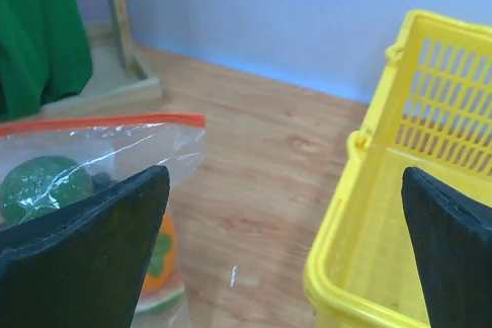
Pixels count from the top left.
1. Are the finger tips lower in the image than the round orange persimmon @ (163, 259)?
No.
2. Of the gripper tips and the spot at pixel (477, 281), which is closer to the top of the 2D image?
The gripper tips.
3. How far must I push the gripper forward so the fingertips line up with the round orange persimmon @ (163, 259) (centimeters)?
5.6 cm.
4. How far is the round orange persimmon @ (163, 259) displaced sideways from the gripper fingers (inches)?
4.7 in to the left.
